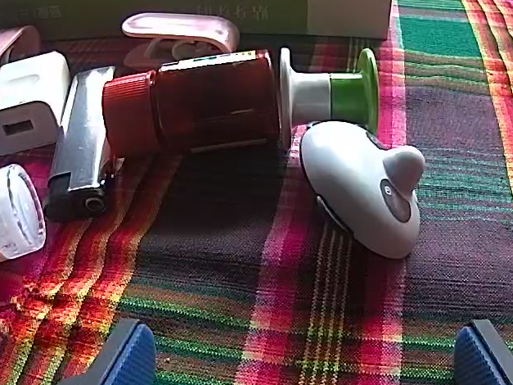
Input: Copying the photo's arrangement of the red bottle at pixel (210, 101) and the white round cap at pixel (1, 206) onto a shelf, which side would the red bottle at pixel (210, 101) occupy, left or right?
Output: right
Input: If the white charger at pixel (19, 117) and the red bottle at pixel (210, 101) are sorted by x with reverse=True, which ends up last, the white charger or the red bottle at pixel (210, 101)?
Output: the white charger
